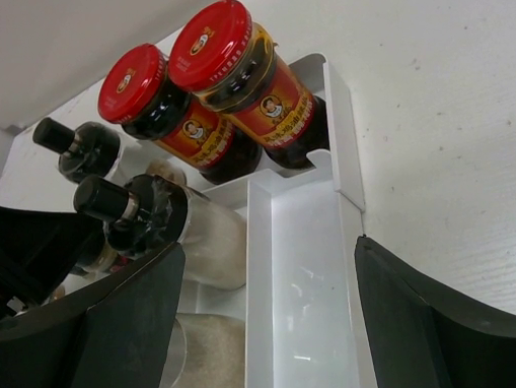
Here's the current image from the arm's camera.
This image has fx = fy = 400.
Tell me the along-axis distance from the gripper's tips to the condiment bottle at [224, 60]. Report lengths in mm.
approx. 131 millimeters
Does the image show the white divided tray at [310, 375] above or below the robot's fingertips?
below
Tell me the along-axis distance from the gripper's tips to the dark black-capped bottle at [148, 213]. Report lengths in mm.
approx. 73 millimeters
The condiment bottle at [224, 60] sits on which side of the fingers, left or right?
left
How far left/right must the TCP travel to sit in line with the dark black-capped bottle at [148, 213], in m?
left 0.079 meters
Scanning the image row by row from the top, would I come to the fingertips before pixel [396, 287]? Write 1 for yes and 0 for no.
1
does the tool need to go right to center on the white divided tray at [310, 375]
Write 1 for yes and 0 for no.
1
